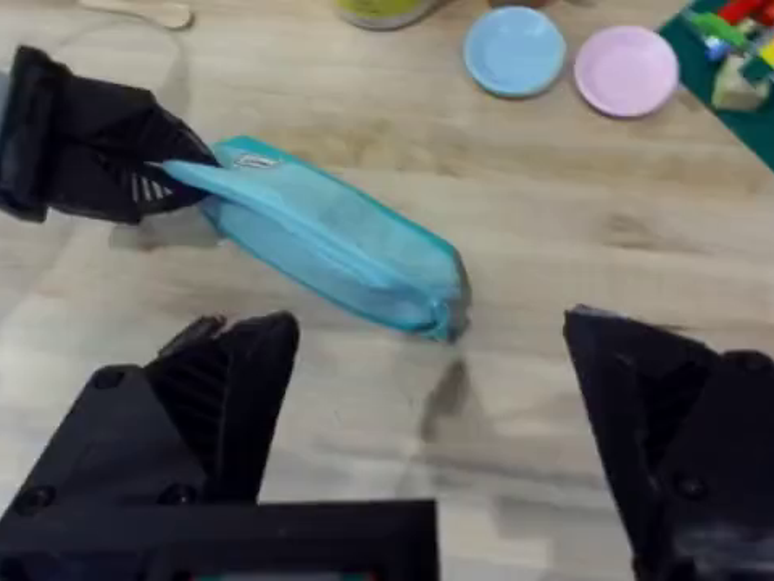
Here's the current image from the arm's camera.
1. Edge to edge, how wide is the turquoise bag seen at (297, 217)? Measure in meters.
0.080 m
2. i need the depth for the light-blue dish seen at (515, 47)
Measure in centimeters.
48.2 cm
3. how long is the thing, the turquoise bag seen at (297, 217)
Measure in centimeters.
21.0 cm
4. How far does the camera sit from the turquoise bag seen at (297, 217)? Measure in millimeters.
380 mm
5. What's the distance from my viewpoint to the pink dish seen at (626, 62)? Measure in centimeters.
47.4 cm
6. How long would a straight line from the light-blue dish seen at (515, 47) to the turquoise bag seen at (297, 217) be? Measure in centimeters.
23.9 cm
